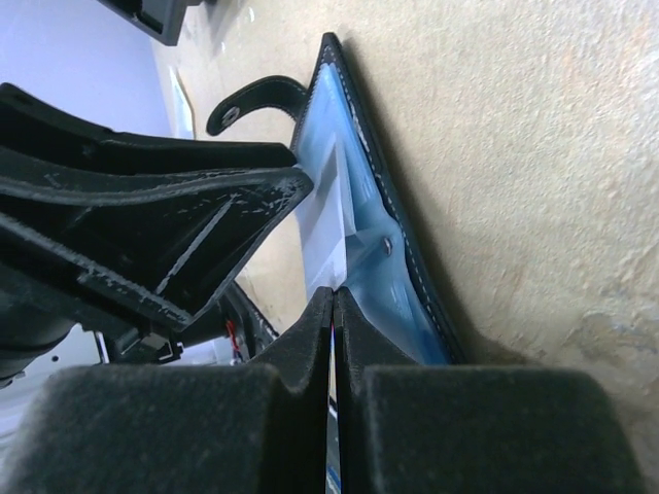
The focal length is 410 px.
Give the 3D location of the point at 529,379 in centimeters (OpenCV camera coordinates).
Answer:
(1.6, 1.1, 3.3)

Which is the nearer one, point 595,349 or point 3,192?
point 595,349

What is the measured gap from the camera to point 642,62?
69 mm

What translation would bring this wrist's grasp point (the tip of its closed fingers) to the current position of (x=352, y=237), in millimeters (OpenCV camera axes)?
(7, -21, -5)

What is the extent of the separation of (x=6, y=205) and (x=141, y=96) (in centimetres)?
61.9

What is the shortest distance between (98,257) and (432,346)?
12.0 cm

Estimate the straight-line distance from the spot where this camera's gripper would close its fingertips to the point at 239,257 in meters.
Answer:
0.051

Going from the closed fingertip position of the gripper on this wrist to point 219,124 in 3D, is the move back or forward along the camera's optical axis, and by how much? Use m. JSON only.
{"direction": "forward", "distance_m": 0.024}

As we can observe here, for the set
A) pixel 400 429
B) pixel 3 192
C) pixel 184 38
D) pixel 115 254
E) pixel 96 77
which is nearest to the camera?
pixel 400 429

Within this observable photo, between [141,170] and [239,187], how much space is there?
1.98 inches

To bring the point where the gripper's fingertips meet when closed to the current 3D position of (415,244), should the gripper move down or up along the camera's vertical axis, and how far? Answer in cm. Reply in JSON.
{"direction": "up", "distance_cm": 1.8}

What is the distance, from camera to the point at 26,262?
0.460 feet

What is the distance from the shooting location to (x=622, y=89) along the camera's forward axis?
7.2 centimetres

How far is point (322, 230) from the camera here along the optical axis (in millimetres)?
172

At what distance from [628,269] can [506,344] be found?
4.2 cm

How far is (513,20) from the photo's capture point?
0.286 ft

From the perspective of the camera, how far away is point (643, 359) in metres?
0.081

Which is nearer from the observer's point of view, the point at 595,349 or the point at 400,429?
the point at 400,429

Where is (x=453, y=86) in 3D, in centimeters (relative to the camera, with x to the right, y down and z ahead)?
(3.1, -4.4, 10.7)

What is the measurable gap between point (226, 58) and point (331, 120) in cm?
17.6

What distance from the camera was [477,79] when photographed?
10.0 cm

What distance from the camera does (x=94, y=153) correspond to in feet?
0.546

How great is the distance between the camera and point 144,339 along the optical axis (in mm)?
161

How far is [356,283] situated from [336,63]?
0.080 m

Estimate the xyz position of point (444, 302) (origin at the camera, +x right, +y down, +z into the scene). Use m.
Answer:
(0.036, 0.016, 0.134)

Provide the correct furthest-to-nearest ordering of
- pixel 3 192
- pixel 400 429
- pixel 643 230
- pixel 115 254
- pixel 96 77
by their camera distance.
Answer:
1. pixel 96 77
2. pixel 115 254
3. pixel 3 192
4. pixel 643 230
5. pixel 400 429
